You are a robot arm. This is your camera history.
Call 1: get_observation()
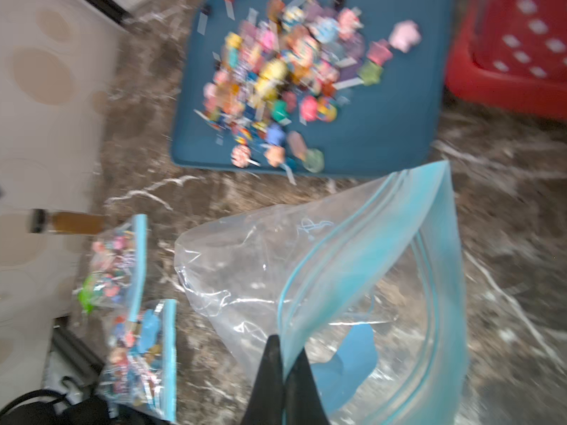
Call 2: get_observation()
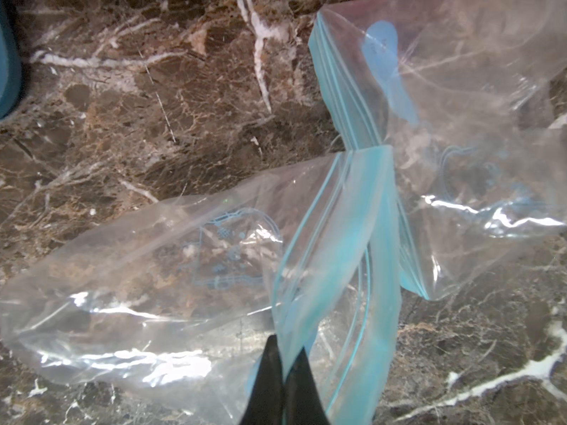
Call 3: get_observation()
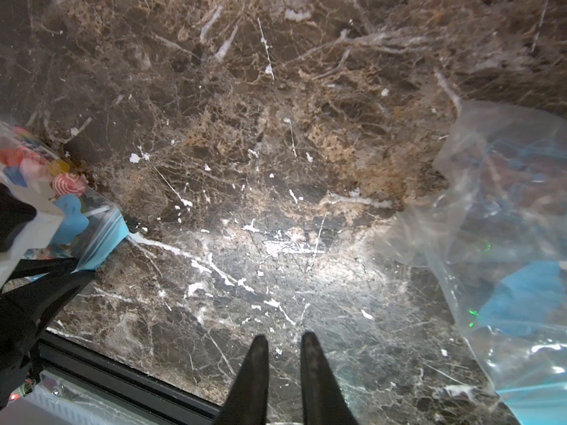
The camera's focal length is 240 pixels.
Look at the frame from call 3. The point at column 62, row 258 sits 0.228 m from the camera.
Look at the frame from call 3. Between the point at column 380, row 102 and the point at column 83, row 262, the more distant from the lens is the point at column 83, row 262.
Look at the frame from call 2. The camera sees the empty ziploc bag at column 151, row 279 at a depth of 0.157 m.
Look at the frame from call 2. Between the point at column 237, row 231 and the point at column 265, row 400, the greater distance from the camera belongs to the point at column 237, row 231.
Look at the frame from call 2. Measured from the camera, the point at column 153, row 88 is 0.153 m away.
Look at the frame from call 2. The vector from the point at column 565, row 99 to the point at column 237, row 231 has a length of 0.222 m.
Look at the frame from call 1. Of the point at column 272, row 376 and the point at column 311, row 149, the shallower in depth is the point at column 272, row 376.
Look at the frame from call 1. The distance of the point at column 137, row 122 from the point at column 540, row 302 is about 0.623 m.
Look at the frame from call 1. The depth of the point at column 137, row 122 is 0.486 m.
